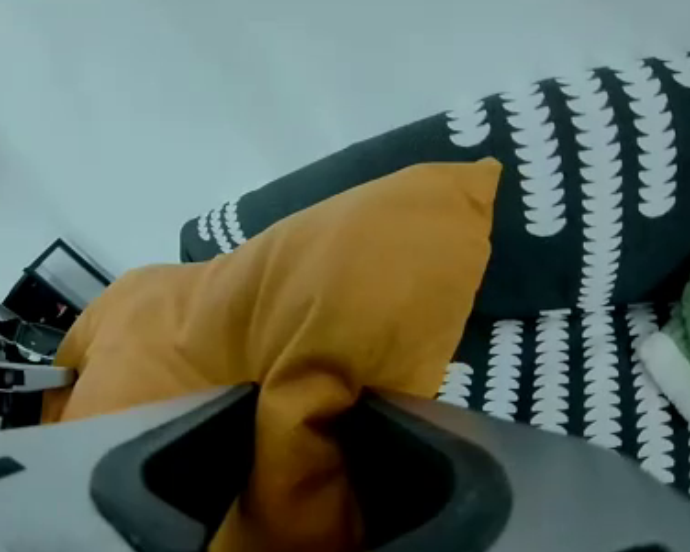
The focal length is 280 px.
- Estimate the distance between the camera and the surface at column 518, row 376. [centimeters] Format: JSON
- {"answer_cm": 38.9}
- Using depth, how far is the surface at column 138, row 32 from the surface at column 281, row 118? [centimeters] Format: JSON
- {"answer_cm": 32.9}
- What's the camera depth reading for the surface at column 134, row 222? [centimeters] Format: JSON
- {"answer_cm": 84.8}
